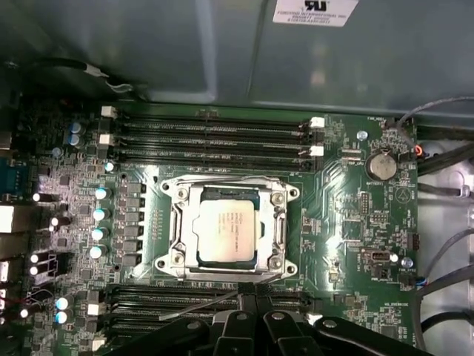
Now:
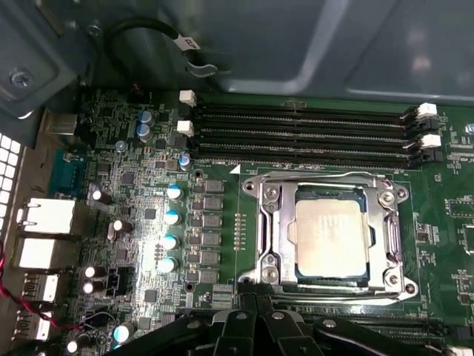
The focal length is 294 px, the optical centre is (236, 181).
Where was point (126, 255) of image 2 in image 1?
[66, 243]
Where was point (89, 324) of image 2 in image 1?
[34, 298]
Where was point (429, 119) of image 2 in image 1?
[316, 132]
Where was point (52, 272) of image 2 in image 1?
[3, 260]
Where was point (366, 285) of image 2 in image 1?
[253, 268]
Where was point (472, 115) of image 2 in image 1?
[364, 122]
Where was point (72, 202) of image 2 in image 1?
[12, 207]
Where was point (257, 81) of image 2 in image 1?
[174, 92]
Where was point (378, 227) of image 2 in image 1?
[267, 222]
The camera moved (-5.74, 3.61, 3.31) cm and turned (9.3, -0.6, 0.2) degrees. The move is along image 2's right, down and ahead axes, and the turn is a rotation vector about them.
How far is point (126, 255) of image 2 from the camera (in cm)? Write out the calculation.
Same point in image 1: (66, 243)
Lens distortion: small
Corrected for the turn = (66, 243) rotated by (-9.3, 0.6, -0.2) degrees = (62, 295)
Parallax in x = 62 − 126 = -64 px
Pixels from centre = 62 − 236 = -174 px
Depth = (focal length × move right − pixels from centre × move ahead) ÷ parallax = (294 × (-5.74) − (-174) × 3.31) ÷ (-64) = (-1687.56 − (-575.94)) ÷ (-64) = -1111.62 ÷ (-64) = 17.4 cm
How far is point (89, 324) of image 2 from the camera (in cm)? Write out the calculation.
Same point in image 1: (34, 298)
Lens distortion: small
Corrected for the turn = (34, 298) rotated by (-9.3, 0.6, -0.2) degrees = (22, 357)
Parallax in x = 22 − 89 = -67 px
Pixels from centre = 22 − 236 = -214 px
Depth = (focal length × move right − pixels from centre × move ahead) ÷ parallax = (294 × (-5.74) − (-214) × 3.31) ÷ (-67) = (-1687.56 − (-708.34)) ÷ (-67) = -979.22 ÷ (-67) = 14.6 cm
